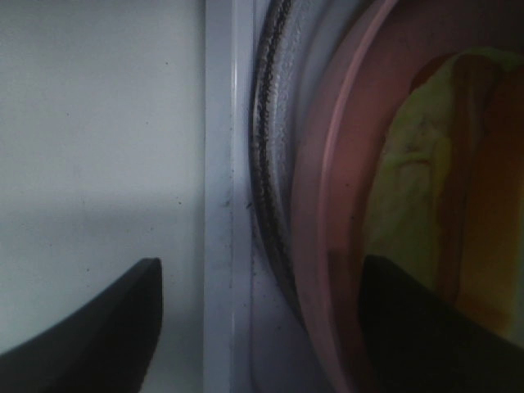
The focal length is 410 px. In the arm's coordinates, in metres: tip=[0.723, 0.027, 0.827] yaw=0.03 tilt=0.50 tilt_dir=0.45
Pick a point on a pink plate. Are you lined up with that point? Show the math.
Pink plate: pixel (399, 34)
Where the gripper would land: (205, 240)
Error right in the image ≈ 0.076 m
Error up in the image ≈ 0.082 m
Image right, in the arm's axes = (cos(yaw), sin(yaw)) = (cos(0.03), sin(0.03)) = (1.000, 0.030)
Image up, in the arm's axes = (-sin(yaw), cos(yaw)) = (-0.030, 1.000)
Move = error right · image right + error up · image up = 0.076 · (1.000, 0.030) + 0.082 · (-0.030, 1.000) = (0.074, 0.084) m
Goal = tip + move = (0.723, 0.027) + (0.074, 0.084) = (0.797, 0.111) m
Length of the move = √(0.074² + 0.084²) = 0.112 m
Lined up (within 0.02 m)? 0.112 ≥ 0.02, so no
